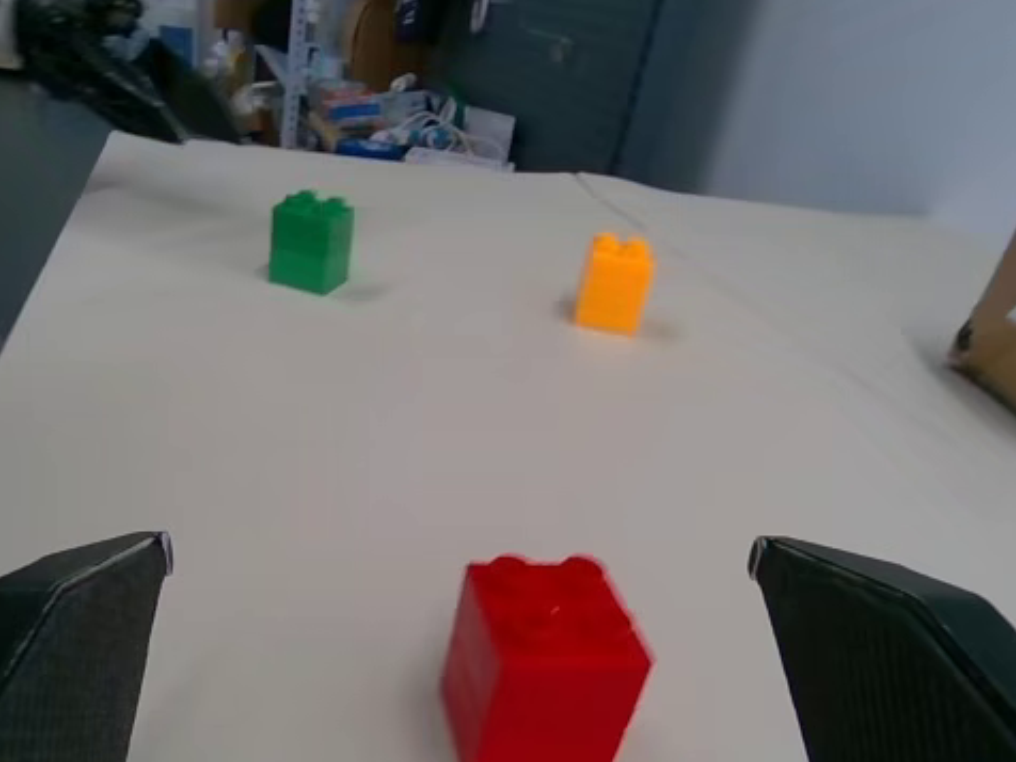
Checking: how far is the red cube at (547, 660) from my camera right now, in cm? I'd estimate 16.1 cm.
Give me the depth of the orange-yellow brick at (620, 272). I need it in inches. 16.0 in.
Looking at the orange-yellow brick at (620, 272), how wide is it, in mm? It's about 33 mm across.
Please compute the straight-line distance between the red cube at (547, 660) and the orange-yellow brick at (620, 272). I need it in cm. Somewhere around 29.3 cm.
